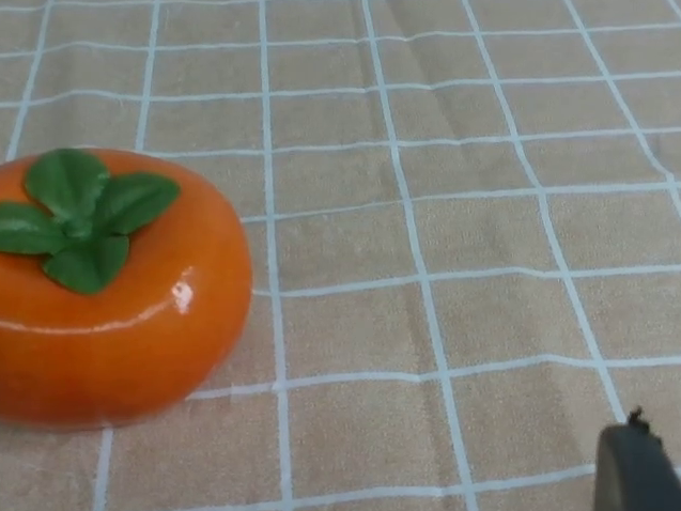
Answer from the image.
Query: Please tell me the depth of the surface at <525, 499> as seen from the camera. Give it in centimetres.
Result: 25.3 cm
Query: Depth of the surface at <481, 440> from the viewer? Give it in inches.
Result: 10.5 in
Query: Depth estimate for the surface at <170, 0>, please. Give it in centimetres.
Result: 46.2 cm
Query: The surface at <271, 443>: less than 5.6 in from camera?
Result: no
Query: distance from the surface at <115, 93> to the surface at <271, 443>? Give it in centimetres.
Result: 19.4 cm
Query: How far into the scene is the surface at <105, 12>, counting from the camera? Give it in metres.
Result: 0.453 m
